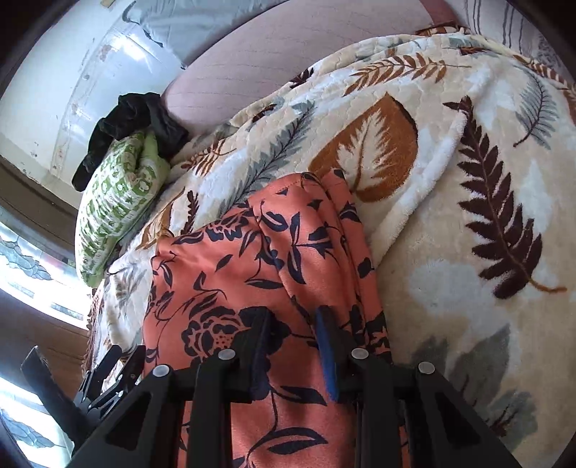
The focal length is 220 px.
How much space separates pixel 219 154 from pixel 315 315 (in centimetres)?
36.5

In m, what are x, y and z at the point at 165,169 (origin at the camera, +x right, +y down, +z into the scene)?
(-0.297, -0.198, 0.431)

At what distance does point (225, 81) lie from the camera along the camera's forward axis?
333 mm

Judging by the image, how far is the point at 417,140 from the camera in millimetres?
167

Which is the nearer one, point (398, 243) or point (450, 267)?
point (450, 267)

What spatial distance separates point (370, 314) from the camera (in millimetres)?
121

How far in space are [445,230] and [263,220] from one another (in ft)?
0.440

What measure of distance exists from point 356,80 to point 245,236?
0.953 ft

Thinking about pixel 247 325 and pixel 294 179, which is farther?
pixel 294 179

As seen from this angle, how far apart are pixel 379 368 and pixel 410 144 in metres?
0.195

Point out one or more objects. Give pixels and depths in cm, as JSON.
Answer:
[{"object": "orange cloth", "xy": [252, 266], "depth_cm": 15.0}]

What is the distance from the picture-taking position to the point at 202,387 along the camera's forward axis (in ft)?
0.182

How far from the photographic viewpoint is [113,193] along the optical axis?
36.8 centimetres

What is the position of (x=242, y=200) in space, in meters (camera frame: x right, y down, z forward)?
(-0.061, -0.066, 0.265)

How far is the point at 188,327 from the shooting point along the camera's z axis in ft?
0.471

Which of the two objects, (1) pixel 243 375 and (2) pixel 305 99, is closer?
(1) pixel 243 375

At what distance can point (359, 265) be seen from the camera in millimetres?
136

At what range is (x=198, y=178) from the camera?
1.228ft
